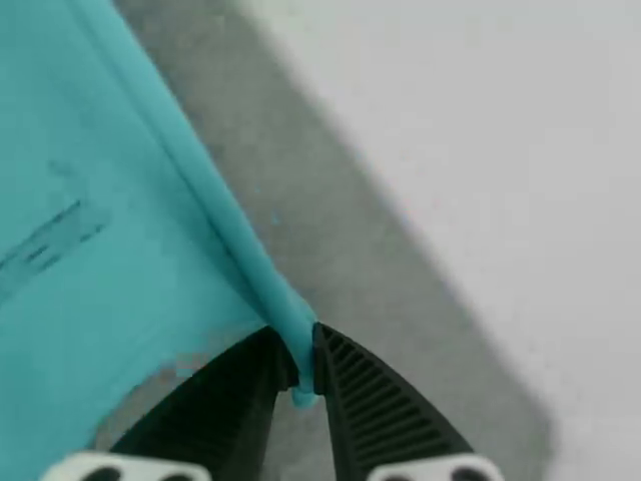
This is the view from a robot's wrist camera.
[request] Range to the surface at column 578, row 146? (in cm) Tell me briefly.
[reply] About 28.8 cm.
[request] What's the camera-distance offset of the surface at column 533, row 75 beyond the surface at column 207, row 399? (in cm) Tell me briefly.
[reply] Roughly 17.8 cm.
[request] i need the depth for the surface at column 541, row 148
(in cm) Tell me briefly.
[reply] Approximately 29.3 cm.
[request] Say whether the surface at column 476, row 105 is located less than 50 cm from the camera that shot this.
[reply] yes
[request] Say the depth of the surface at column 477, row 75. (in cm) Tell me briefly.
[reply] Around 27.9 cm.
